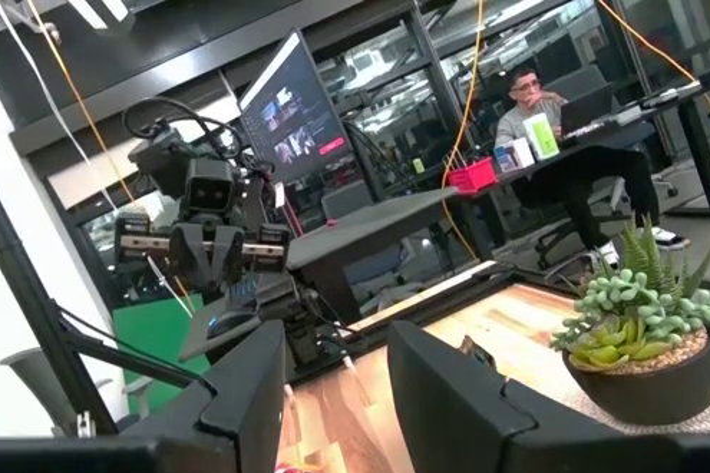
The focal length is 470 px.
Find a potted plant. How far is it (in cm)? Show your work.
Position in the image: (650, 328)
Opposite edges: (572, 374), (707, 291)
Apparent size = sqrt((707 - 572)^2 + (374 - 291)^2) = 158 px
Actual size ≈ 11.6 cm
Distance = focal length * actual size / apparent size = 470 * 11.6 / 158 = 34.5 cm
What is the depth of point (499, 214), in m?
3.574
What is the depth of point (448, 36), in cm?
381.1
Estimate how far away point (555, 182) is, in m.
2.800
